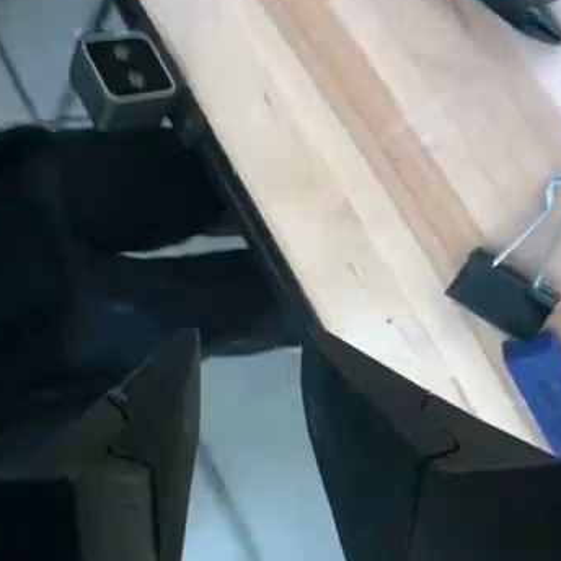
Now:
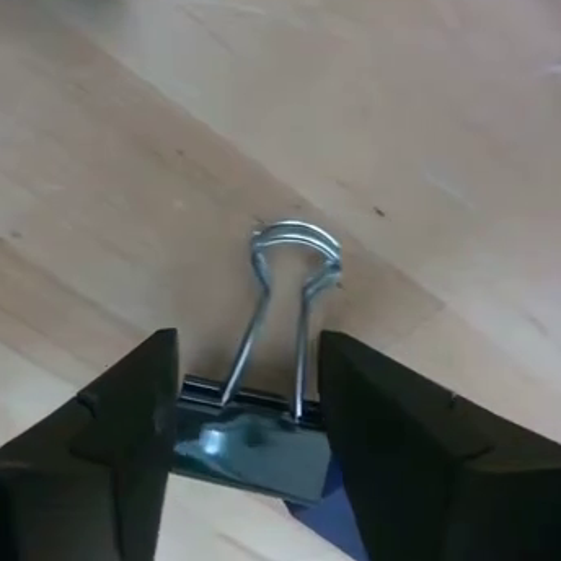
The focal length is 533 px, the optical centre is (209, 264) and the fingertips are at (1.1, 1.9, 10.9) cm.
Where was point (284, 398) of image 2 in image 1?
[528, 276]
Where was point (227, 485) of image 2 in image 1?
[482, 318]
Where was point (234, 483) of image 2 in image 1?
[486, 318]
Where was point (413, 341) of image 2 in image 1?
out of view
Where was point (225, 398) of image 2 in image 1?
[494, 265]
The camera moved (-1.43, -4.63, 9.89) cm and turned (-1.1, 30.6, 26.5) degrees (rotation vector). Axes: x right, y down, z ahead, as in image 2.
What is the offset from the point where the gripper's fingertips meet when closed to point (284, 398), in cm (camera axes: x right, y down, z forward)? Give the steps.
Same point in image 1: (528, 276)
Lens distortion: small
Corrected for the turn = (528, 276) rotated by (1.1, -30.6, -26.5) degrees = (195, 201)
Shift in y = 201 - 398 = -197 px
Pixels from centre = 201 - 264 = -63 px
Depth = (focal length * move down - pixels from centre * move ahead) / shift = (533 * (-4.63) - (-63) * 9.89) / (-197) = (-2467.79 - (-623.07)) / (-197) = -1844.72 / (-197) = 9.4 cm
Right of the camera = (x - centre x) * depth / focal length = (284 - 209) * 9.4 / 533 = 1.3 cm
Down from the camera = (y - centre y) * depth / focal length = (398 - 264) * 9.4 / 533 = 2.4 cm
From the fingertips = (right, down, depth) - fingertips = (1.3, 2.4, 9.4) - (1.1, 1.9, 10.9) = (0.2, 0.5, -1.5) cm
Between the fingers? yes
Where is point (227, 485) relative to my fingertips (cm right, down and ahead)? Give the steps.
Same point in image 1: (482, 318)
Lens distortion: small
Corrected for the turn = (482, 318) rotated by (1.1, -30.6, -26.5) degrees = (179, 251)
Shift in y = 251 - 485 = -234 px
Pixels from centre = 251 - 264 = -13 px
Depth = (focal length * move down - pixels from centre * move ahead) / shift = (533 * (-4.63) - (-13) * 9.89) / (-234) = (-2467.79 - (-128.57)) / (-234) = -2339.22 / (-234) = 10.0 cm
Right of the camera = (x - centre x) * depth / focal length = (227 - 209) * 10.0 / 533 = 0.3 cm
Down from the camera = (y - centre y) * depth / focal length = (485 - 264) * 10.0 / 533 = 4.1 cm
From the fingertips = (right, down, depth) - fingertips = (0.3, 4.1, 10.0) - (1.1, 1.9, 10.9) = (-0.8, 2.2, -0.9) cm
Between the fingers? no
